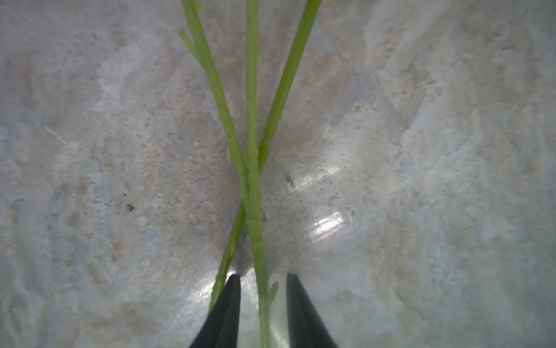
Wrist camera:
The point at <150, 89> and the bench at pixel <120, 151> sit about 3.0 cm from each other.
Seen from the camera, the bench at pixel <120, 151> lies at a depth of 9.1 cm.
The camera is separated from the point at <435, 97> by 8.4 cm.
